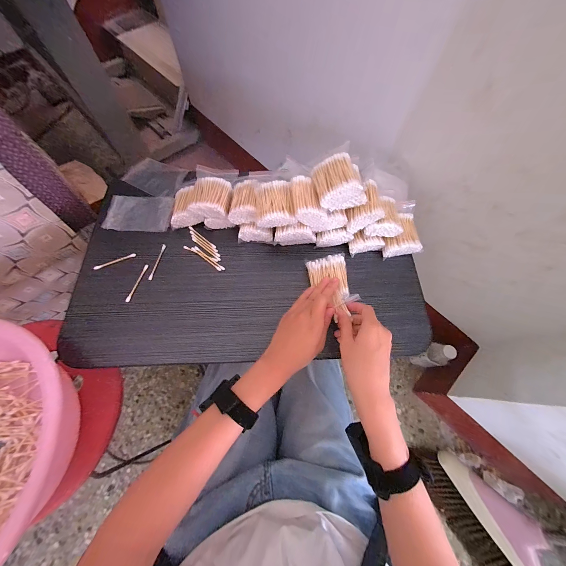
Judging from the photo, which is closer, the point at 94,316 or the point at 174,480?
the point at 174,480

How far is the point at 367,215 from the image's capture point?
1.230 feet

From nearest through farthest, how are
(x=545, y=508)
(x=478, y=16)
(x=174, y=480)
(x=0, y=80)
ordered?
(x=174, y=480), (x=478, y=16), (x=545, y=508), (x=0, y=80)

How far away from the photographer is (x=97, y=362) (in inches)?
14.19

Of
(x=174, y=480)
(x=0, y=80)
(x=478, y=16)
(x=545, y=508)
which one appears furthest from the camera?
(x=0, y=80)

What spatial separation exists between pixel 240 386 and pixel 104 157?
1.396m

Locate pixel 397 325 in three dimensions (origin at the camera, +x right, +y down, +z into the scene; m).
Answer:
(0.188, 0.070, 0.391)

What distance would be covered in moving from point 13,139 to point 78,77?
0.647 metres

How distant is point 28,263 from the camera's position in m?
0.502

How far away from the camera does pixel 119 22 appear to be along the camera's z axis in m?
1.321

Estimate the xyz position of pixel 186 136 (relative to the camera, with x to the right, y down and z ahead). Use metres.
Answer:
(-0.497, -0.753, 1.219)

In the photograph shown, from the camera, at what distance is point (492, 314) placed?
1.969 ft

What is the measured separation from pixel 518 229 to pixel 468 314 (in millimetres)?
292

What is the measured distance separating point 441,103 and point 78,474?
82.8 cm

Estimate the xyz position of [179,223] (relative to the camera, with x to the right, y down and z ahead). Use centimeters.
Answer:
(-19.1, -10.8, 43.7)

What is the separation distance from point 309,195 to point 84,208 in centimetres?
51.0

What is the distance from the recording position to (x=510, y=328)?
56.2 centimetres

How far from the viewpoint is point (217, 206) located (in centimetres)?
39.7

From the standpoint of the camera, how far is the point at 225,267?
422 millimetres

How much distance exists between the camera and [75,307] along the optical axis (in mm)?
384

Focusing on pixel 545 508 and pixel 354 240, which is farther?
pixel 545 508

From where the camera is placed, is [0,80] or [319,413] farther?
[0,80]

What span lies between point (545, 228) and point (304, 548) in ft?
1.974
